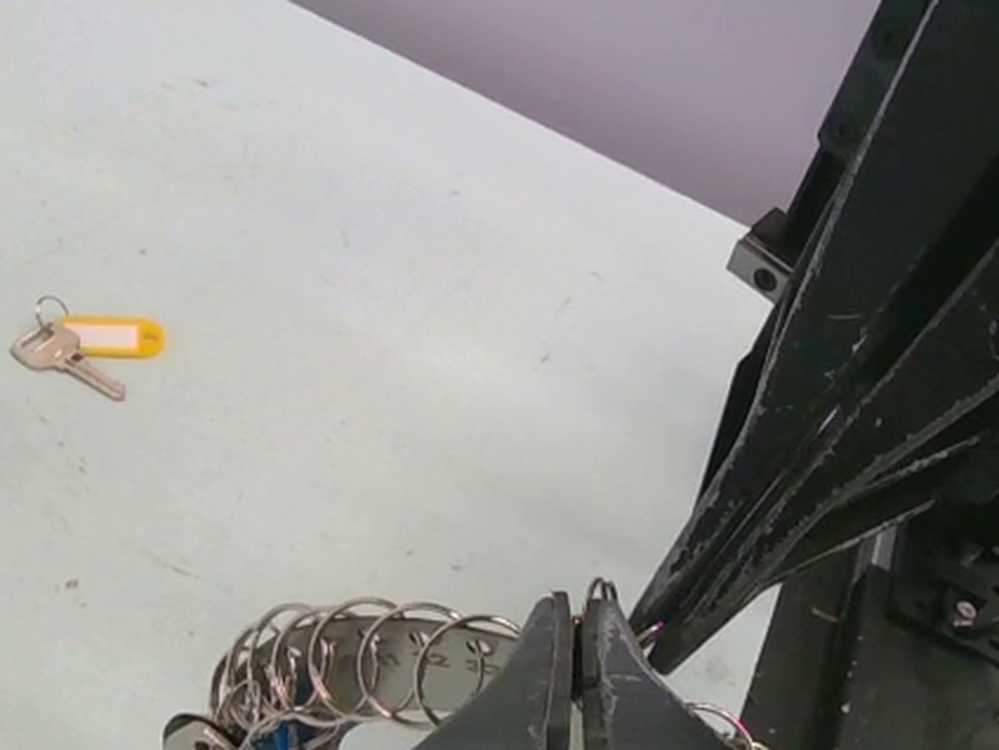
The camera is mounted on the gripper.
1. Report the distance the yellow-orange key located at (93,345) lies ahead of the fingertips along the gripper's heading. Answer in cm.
To be level with the yellow-orange key located at (93,345), the gripper must still advance 23.9 cm.
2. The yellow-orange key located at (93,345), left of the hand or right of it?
To bring the tool in line with the yellow-orange key located at (93,345), nudge it left.
